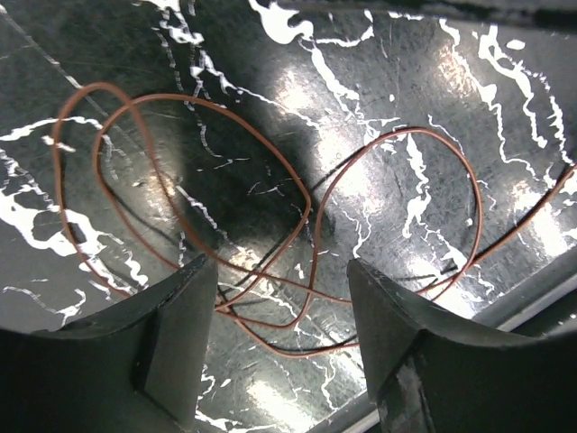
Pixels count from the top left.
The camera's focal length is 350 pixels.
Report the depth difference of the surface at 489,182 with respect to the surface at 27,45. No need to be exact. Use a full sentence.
The distance from the camera to the surface at 489,182 exceeds that to the surface at 27,45 by 4cm.
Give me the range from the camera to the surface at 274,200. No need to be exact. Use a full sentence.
From the viewpoint of this photo, the surface at 274,200 is 16cm away.
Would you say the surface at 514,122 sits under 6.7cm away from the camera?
No
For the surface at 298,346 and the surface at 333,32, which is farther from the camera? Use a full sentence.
Out of the surface at 298,346 and the surface at 333,32, the one further from the camera is the surface at 298,346.
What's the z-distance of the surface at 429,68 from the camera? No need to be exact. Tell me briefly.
The camera depth at the surface at 429,68 is 14cm.
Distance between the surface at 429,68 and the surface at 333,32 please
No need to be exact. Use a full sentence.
The distance from the surface at 429,68 to the surface at 333,32 is 4cm.
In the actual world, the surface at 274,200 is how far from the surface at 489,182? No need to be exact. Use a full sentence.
The straight-line distance between the surface at 274,200 and the surface at 489,182 is 10cm.
